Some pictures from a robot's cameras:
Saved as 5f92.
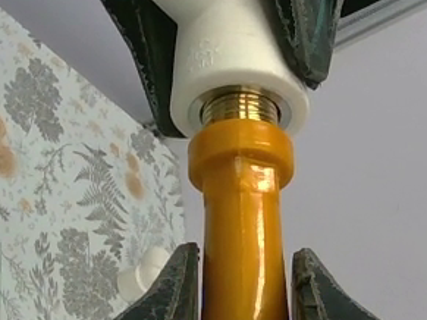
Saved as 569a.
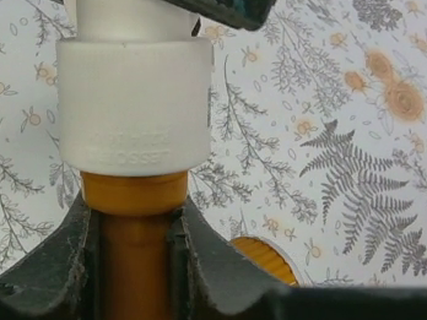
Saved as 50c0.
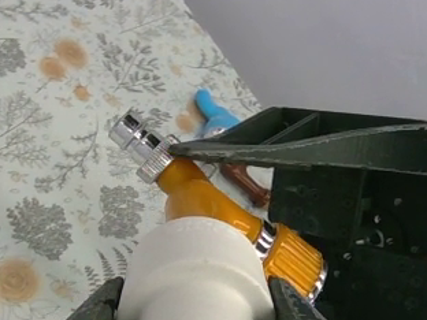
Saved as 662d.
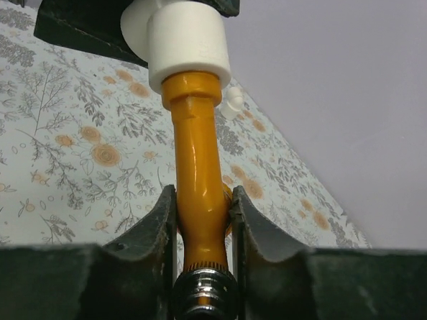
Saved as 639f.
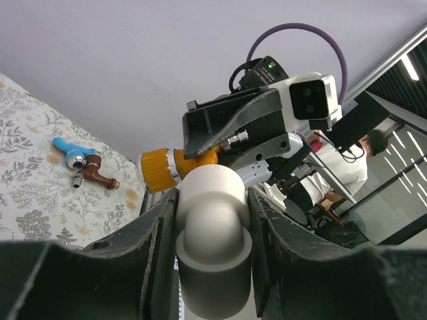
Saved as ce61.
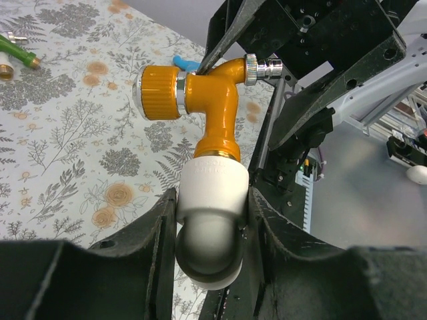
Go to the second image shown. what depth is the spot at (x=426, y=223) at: 456 millimetres
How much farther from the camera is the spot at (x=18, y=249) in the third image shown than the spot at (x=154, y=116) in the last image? 272 millimetres
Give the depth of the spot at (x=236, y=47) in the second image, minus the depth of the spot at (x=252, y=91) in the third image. -451 millimetres
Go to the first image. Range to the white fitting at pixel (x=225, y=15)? 149 millimetres
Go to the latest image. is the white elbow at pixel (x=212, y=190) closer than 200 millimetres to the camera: yes
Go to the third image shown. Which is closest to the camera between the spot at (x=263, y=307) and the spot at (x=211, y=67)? the spot at (x=263, y=307)
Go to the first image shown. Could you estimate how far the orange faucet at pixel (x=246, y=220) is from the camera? 130 millimetres
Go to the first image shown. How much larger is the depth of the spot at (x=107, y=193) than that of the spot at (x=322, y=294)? 636 millimetres
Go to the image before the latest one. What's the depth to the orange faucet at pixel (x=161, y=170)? 226 millimetres
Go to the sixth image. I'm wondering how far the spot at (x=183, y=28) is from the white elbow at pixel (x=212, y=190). 730 millimetres
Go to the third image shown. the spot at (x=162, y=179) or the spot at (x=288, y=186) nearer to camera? the spot at (x=162, y=179)
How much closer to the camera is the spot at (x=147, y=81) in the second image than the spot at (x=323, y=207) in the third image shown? 161 millimetres
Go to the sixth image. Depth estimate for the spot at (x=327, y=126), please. 462 millimetres
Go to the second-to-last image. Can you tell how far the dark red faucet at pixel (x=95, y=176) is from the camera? 602 millimetres
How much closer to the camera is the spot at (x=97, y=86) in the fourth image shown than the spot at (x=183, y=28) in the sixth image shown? 268 millimetres
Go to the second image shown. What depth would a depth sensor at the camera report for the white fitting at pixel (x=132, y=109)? 100 millimetres
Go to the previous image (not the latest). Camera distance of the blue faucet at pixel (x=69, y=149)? 600 millimetres
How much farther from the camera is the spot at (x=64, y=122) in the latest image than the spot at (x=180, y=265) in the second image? 324 millimetres
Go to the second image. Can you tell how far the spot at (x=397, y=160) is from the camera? 465 millimetres
